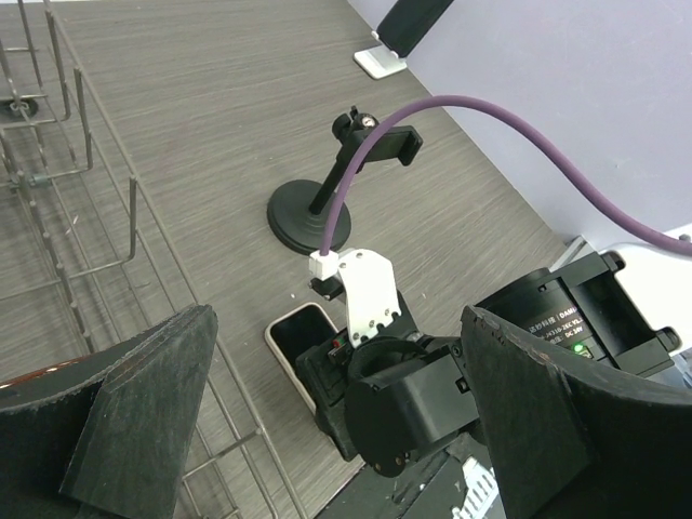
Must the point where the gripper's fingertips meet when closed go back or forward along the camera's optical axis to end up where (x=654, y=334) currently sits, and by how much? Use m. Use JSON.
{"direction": "forward", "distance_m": 0.060}

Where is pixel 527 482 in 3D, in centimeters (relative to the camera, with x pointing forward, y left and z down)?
(9.8, -4.2, 5.1)

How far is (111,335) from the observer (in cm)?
39.3

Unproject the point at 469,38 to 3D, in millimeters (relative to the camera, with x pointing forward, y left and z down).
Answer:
(772, -225, -410)

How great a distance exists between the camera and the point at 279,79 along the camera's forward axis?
0.667 metres

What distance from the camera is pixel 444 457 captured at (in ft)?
1.547

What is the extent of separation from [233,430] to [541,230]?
62.8 cm

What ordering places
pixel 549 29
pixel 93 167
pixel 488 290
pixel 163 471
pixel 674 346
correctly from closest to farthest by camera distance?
pixel 163 471
pixel 674 346
pixel 93 167
pixel 488 290
pixel 549 29

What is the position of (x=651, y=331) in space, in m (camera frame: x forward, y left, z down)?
(0.210, -0.152, 0.035)

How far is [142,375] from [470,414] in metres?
0.184

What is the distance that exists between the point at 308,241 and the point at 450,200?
0.290 meters

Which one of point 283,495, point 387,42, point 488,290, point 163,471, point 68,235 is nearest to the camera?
point 163,471

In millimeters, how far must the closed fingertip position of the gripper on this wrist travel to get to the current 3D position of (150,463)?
72

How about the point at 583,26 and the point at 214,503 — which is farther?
the point at 583,26

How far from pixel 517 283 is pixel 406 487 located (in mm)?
302

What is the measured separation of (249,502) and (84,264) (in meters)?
0.274

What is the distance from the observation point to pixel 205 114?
570 mm

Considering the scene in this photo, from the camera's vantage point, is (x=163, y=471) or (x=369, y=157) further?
(x=369, y=157)

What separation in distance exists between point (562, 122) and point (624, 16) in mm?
167

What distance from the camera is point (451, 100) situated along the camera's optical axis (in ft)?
0.930

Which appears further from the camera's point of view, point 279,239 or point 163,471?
point 279,239

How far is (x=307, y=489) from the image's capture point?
39.9 cm

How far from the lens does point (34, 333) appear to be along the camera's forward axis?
367mm

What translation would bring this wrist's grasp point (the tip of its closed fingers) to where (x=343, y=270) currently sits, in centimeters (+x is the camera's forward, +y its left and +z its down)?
(18.7, 0.0, -1.1)

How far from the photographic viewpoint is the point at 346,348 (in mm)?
338

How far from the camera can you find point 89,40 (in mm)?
547

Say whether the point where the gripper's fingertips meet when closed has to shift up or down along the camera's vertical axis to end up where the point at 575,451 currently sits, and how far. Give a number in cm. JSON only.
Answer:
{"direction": "down", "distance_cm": 1.7}
